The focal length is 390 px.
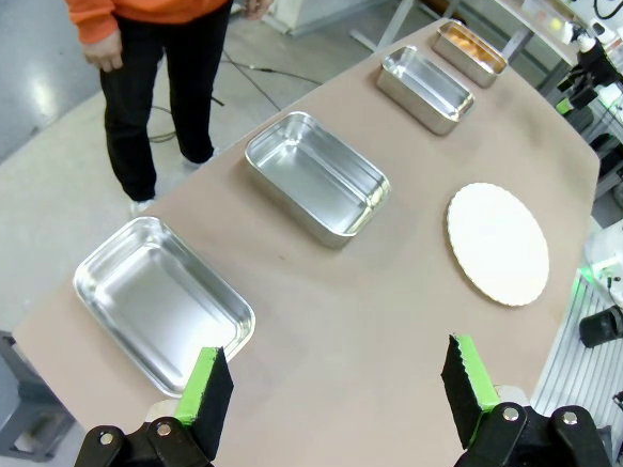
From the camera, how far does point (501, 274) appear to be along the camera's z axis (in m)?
0.572

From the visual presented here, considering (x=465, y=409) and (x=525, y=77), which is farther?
(x=525, y=77)

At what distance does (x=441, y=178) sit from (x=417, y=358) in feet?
1.021

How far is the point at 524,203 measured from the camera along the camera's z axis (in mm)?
675

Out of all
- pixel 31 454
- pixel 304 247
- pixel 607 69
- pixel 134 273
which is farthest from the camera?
pixel 31 454

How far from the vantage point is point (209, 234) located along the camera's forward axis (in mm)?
478

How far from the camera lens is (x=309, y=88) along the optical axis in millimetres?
1912

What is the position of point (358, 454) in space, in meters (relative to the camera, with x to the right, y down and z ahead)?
(0.057, 0.263, 0.407)

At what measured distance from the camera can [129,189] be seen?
1.277m

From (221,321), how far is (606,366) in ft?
3.107

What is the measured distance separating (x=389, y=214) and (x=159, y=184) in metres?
1.157

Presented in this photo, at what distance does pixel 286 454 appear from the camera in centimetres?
38.8

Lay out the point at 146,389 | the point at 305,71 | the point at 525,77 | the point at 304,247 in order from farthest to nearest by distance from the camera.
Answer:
1. the point at 525,77
2. the point at 305,71
3. the point at 304,247
4. the point at 146,389

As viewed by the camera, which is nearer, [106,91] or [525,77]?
[106,91]

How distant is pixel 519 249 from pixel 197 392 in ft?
2.114

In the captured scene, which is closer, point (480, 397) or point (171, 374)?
point (480, 397)

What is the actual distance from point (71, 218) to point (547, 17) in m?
2.188

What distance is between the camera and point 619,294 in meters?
0.818

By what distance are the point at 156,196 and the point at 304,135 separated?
1060 millimetres

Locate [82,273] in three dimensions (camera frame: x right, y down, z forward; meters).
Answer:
(-0.242, 0.040, 0.360)

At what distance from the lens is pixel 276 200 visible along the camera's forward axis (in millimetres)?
505

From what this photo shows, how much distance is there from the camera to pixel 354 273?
511 mm

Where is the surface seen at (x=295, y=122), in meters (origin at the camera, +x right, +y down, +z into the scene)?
(-0.023, -0.160, 0.541)
